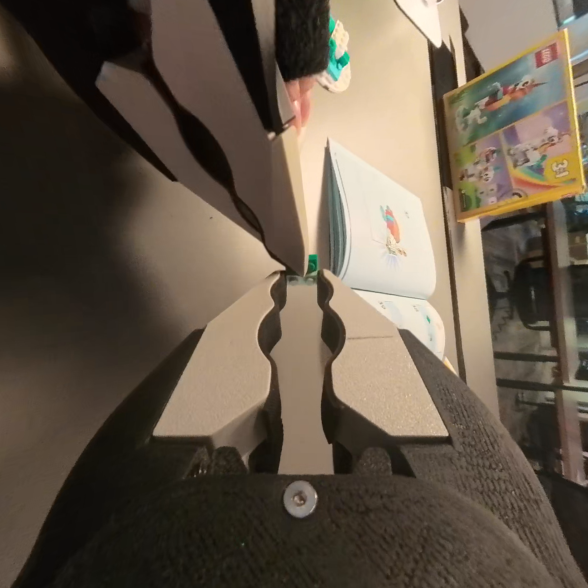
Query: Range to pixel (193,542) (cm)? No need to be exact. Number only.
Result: 5
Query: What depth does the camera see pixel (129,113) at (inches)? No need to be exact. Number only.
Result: 4
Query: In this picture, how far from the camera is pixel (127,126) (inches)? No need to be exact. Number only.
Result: 4
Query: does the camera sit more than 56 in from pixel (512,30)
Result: Yep
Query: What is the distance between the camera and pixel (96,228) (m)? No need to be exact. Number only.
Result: 0.13
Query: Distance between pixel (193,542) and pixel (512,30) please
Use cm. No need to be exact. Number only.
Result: 475
